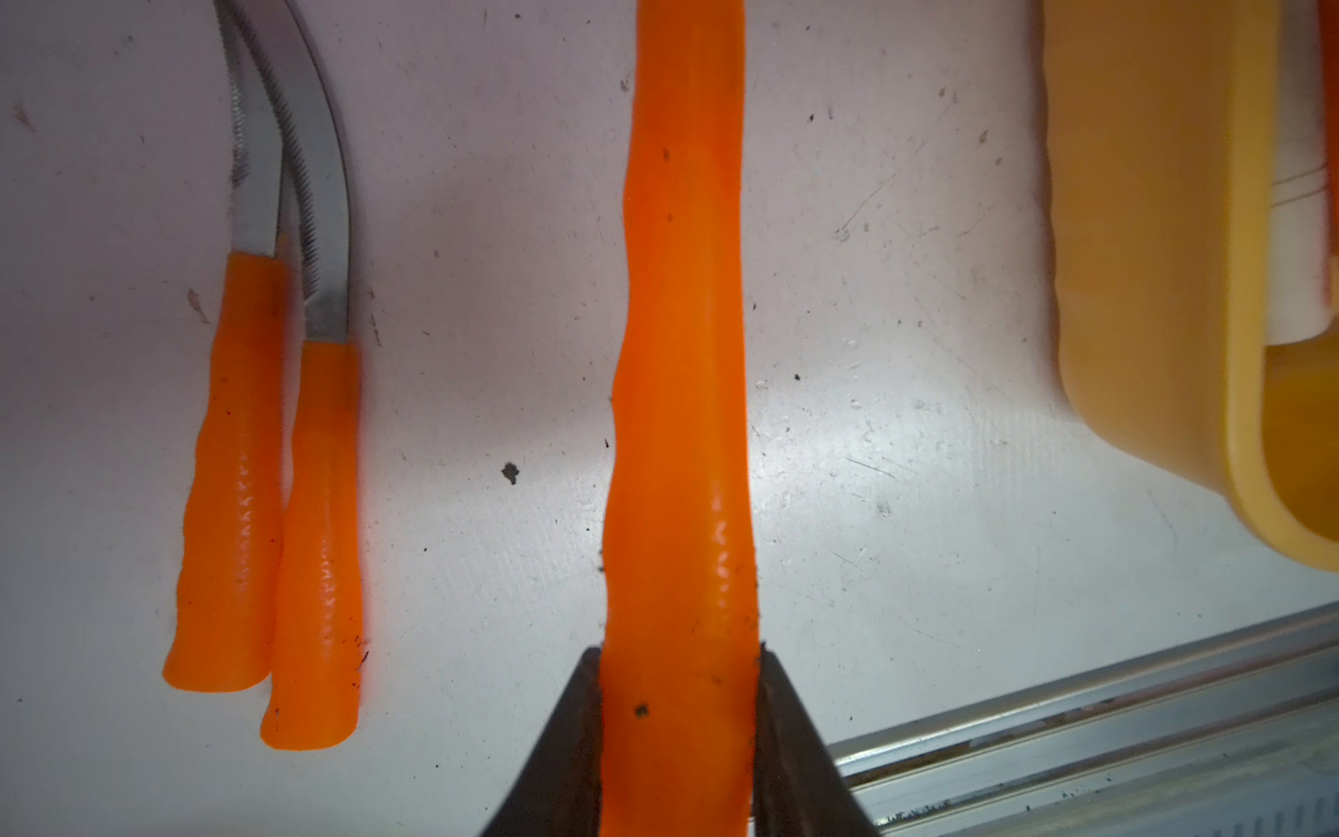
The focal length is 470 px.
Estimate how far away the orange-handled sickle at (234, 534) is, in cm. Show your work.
Physical size ≈ 14.2 cm
Edge pixels: (213, 691), (273, 259)
Size in the image = √((273 − 213)² + (691 − 259)²) = 436 px
Distance = focal length × physical size / size in the image = 470 × 14.2 / 436 = 15.3 cm
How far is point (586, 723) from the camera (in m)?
0.075
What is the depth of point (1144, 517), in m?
0.194
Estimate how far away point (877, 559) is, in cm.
19.1
